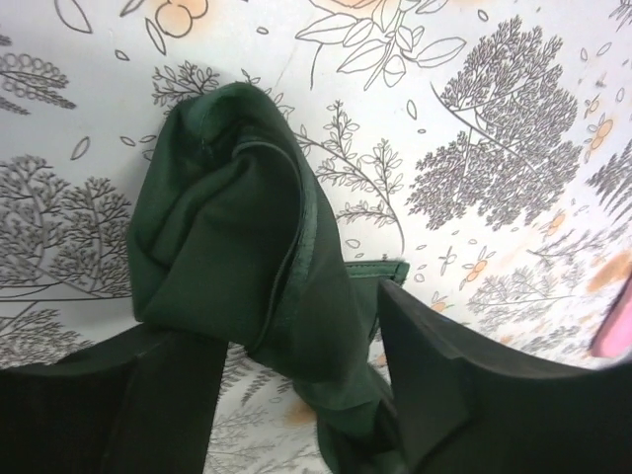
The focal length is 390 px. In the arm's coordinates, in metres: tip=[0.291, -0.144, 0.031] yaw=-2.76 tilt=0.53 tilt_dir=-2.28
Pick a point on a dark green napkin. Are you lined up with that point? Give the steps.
Dark green napkin: pixel (235, 259)
Going straight down, the gripper lands at: (304, 287)
Offset right in the picture ≈ -0.028 m
Offset up in the picture ≈ 0.035 m
Picture right, in the arm's axes = (cos(yaw), sin(yaw)) = (cos(-2.76), sin(-2.76)) = (-0.928, -0.372)
Picture up, in the arm's axes = (-sin(yaw), cos(yaw)) = (0.372, -0.928)
Move = offset right * picture right + offset up * picture up = -0.028 * (-0.928, -0.372) + 0.035 * (0.372, -0.928) = (0.039, -0.022) m
New position = tip + move = (0.291, -0.144) + (0.039, -0.022) = (0.330, -0.166) m
Distance to move = sqrt(0.039^2 + (-0.022)^2) = 0.045 m
Lined up (within 0.02 m)? 0.045 >= 0.02, so no
